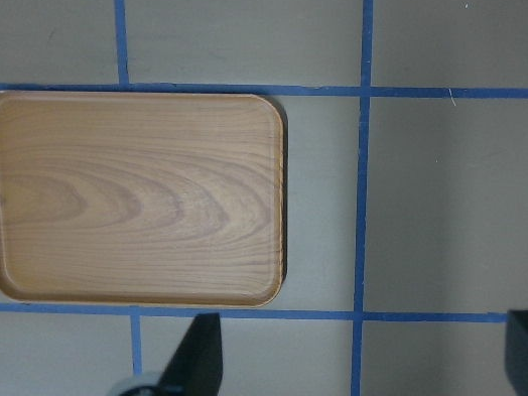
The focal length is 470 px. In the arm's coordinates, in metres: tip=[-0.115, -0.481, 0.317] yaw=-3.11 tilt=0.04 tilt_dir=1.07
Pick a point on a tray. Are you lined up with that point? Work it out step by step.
Tray: pixel (141, 199)
Going straight down, the gripper lands at: (342, 168)
Offset right in the image ≈ -0.208 m
Offset up in the image ≈ -0.030 m
Image right, in the arm's axes = (cos(yaw), sin(yaw)) = (cos(-3.11), sin(-3.11)) = (-1.000, -0.032)
Image up, in the arm's axes = (-sin(yaw), cos(yaw)) = (0.032, -1.000)
Move = offset right · image right + offset up · image up = -0.208 · (-1.000, -0.032) + (-0.030) · (0.032, -1.000) = (0.207, 0.037) m
Target = tip + move = (-0.115, -0.481) + (0.207, 0.037) = (0.092, -0.444) m
Distance to move = √(0.207² + 0.037²) = 0.210 m
Lined up (within 0.02 m)? 0.210 ≥ 0.02, so no
